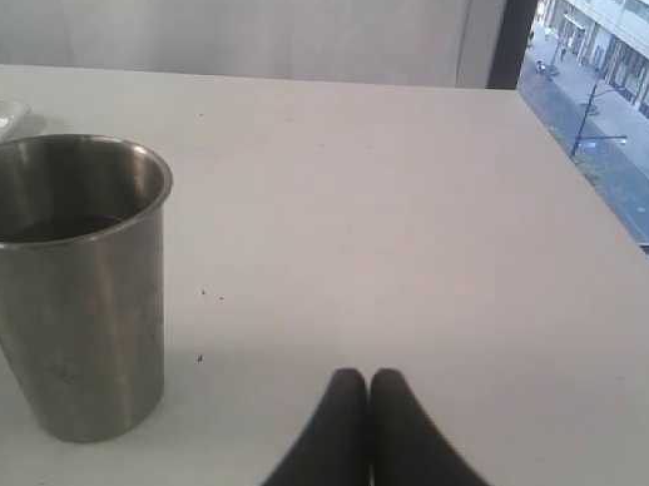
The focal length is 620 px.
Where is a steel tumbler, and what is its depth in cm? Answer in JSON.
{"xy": [64, 282], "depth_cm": 23.6}
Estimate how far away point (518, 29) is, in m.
0.873
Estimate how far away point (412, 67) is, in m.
0.876
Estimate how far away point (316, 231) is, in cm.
46.8
